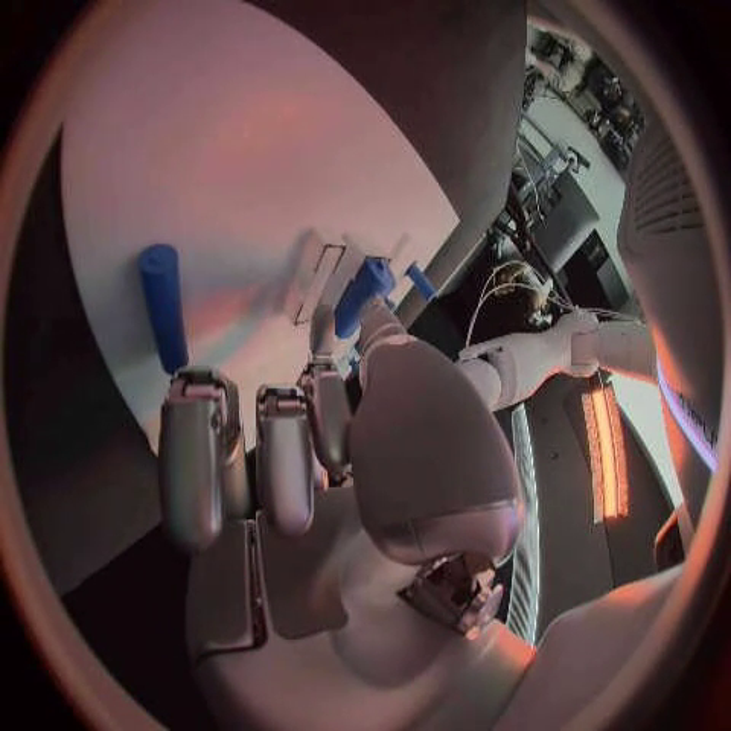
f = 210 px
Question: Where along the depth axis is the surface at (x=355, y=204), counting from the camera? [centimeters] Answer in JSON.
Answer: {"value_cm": 11.2}

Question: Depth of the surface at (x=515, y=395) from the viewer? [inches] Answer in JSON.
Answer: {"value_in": 12.7}

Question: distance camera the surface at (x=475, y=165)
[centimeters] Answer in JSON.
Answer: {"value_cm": 17.4}

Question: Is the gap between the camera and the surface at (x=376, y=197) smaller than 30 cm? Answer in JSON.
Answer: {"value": true}

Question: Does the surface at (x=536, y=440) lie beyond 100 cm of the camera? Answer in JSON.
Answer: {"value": true}

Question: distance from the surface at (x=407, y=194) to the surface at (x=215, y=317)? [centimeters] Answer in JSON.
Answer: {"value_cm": 15.1}

